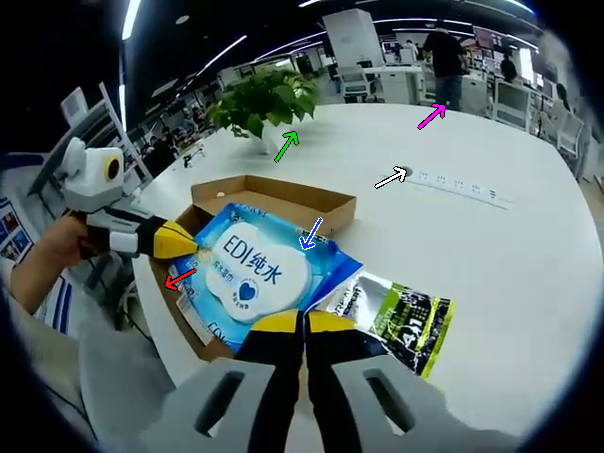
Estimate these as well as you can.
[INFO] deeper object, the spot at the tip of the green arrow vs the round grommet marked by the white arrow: The spot at the tip of the green arrow.
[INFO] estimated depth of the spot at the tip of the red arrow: 274 mm.
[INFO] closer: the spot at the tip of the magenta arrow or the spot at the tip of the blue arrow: The spot at the tip of the blue arrow.
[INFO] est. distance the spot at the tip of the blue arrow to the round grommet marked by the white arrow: 350 mm.
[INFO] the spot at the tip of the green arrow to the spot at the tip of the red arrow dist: 701 mm.
